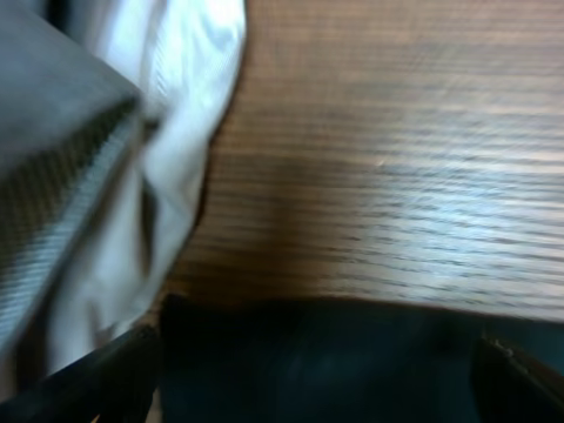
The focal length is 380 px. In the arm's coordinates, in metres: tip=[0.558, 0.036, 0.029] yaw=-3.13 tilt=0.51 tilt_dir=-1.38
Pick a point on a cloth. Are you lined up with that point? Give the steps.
Cloth: pixel (169, 41)
Spot straight below the gripper: (324, 319)
Gap right in the picture ≈ -0.041 m
Gap up in the picture ≈ 0.079 m
Picture right, in the arm's axes = (cos(yaw), sin(yaw)) = (cos(-3.13), sin(-3.13)) = (-1.000, -0.012)
Picture up, in the arm's axes = (-sin(yaw), cos(yaw)) = (0.012, -1.000)
Move = gap right · picture right + gap up · picture up = -0.041 · (-1.000, -0.012) + 0.079 · (0.012, -1.000) = (0.042, -0.079) m
Goal = tip + move = (0.558, 0.036) + (0.042, -0.079) = (0.600, -0.043) m
Distance to move = √(0.042² + (-0.079)²) = 0.089 m
Lined up (within 0.02 m)? 0.089 ≥ 0.02, so no
